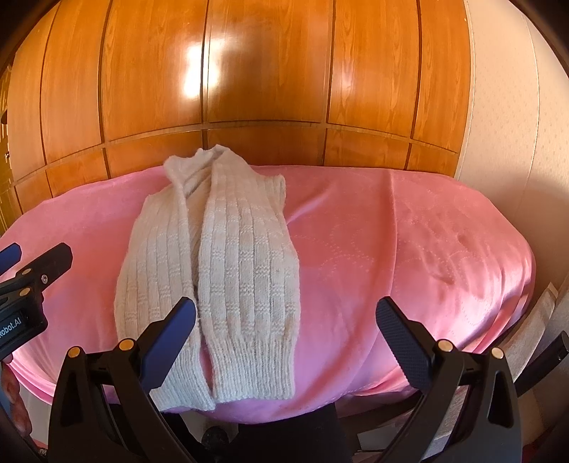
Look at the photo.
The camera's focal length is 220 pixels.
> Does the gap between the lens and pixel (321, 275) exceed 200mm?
Yes
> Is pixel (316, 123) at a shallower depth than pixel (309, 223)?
No
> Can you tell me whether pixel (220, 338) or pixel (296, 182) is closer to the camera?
Pixel (220, 338)
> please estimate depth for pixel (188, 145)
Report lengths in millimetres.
611mm
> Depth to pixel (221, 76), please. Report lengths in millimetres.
506mm
